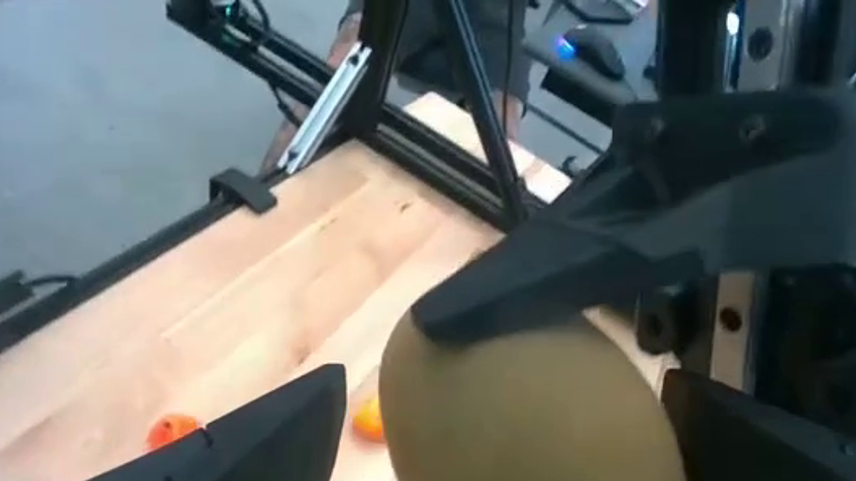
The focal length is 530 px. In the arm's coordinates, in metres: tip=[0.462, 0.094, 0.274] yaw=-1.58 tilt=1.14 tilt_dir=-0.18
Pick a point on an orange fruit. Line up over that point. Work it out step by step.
Orange fruit: at (366, 416)
Where the gripper would land: (516, 385)
Error right in the image: about 0.009 m (measured parallel to the ground, though from here the point appears left of the landing spot)
Error up in the image: about 0.137 m (measured parallel to the ground, though from here the point appears below the landing spot)
Image right, in the arm's axes = (cos(yaw), sin(yaw)) = (cos(-1.58), sin(-1.58)) = (-0.009, -1.000)
Image up, in the arm's axes = (-sin(yaw), cos(yaw)) = (1.000, -0.009)
Move = error right * image right + error up * image up = 0.009 * (-0.009, -1.000) + 0.137 * (1.000, -0.009) = (0.137, -0.010) m
New position = tip + move = (0.462, 0.094) + (0.137, -0.010) = (0.599, 0.084) m
Distance to move = sqrt(0.137^2 + (-0.010)^2) = 0.137 m
Lined up before the move (within 0.02 m)? 0.137 >= 0.02, so no
